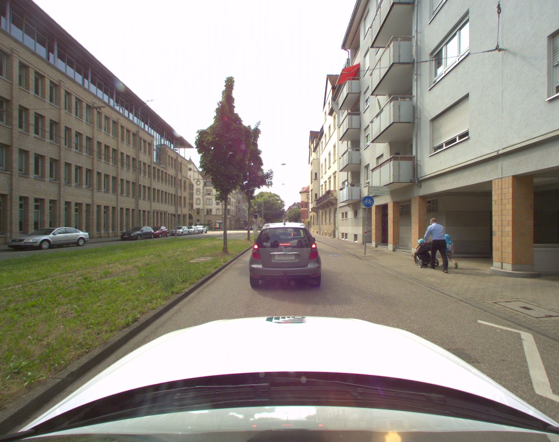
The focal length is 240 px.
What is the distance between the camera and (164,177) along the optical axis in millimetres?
41766

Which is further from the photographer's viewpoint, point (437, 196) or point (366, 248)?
point (366, 248)

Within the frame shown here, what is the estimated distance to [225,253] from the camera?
11.9m

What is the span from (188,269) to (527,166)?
30.9 feet

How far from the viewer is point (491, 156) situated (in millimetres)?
7166

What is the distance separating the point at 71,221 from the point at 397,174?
91.0 feet

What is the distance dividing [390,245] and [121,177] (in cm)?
3135

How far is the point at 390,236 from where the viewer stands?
13962 mm

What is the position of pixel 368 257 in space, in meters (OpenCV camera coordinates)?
(4.27, 1.75, 11.53)

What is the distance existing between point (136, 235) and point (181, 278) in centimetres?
2315

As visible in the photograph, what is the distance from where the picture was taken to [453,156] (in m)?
8.88

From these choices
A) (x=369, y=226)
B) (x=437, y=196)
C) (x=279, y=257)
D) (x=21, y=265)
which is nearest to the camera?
(x=279, y=257)

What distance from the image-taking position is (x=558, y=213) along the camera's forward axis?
1136 cm

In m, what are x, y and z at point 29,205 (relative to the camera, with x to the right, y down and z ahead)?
(-19.55, -1.16, 19.20)

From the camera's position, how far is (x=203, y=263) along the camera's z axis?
29.9ft

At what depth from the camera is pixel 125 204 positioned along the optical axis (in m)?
30.9

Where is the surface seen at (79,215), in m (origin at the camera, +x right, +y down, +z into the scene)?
(-19.69, -0.57, 24.17)

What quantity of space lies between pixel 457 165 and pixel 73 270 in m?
13.4

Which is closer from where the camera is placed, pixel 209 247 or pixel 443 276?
pixel 443 276

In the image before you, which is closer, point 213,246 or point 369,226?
point 213,246

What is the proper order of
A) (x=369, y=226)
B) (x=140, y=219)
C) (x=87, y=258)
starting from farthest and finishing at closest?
(x=140, y=219) > (x=369, y=226) > (x=87, y=258)

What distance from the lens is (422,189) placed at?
10819 mm

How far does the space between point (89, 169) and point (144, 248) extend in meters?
16.5
